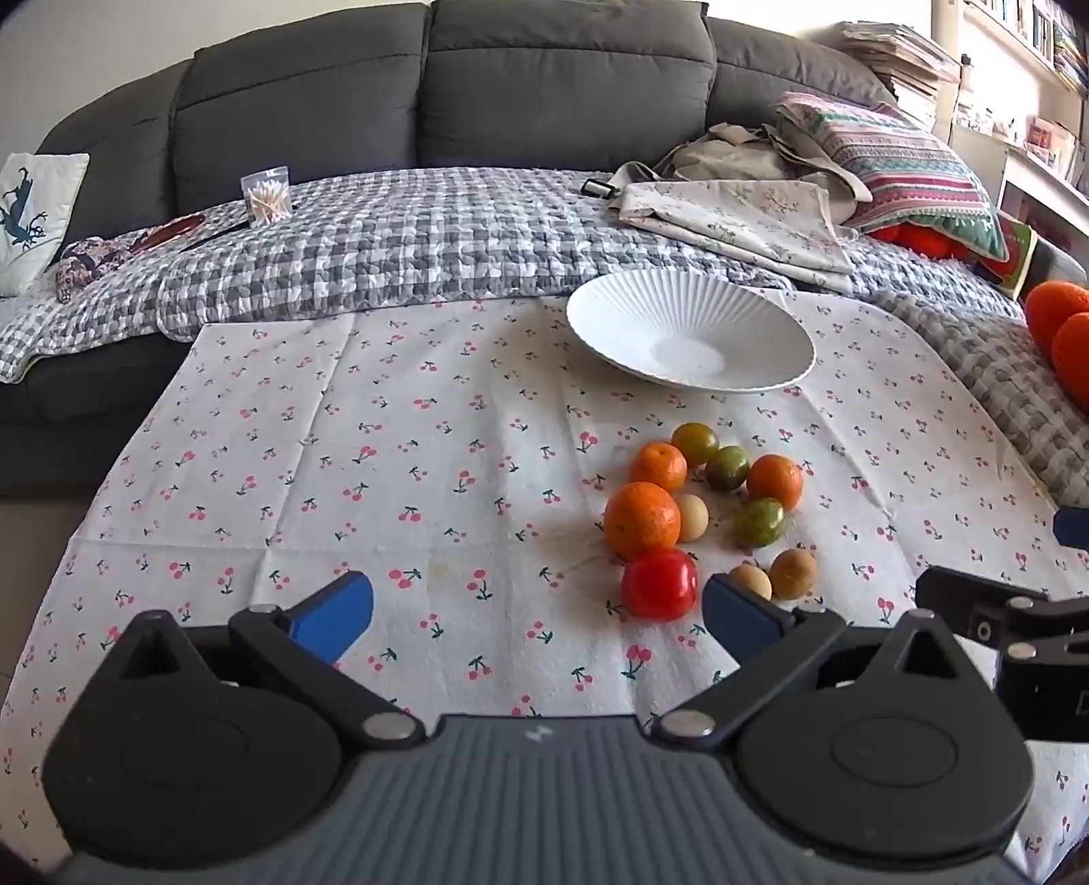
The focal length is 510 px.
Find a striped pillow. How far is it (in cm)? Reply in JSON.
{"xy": [917, 180], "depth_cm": 53.4}
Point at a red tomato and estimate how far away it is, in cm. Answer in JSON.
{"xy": [659, 585], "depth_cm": 23.2}
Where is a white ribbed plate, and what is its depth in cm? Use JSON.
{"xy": [671, 327], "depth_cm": 45.5}
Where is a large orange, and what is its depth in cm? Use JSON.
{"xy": [640, 521], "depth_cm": 25.4}
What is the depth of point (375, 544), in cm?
28.0
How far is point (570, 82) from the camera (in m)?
0.778
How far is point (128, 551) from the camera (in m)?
0.260
